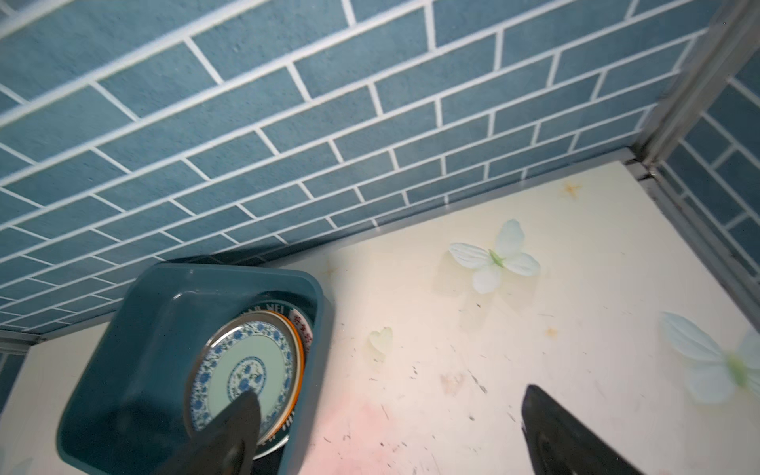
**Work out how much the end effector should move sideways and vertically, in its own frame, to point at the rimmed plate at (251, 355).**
179 mm to the left / 195 mm down

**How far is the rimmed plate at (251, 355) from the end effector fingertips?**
~329 mm

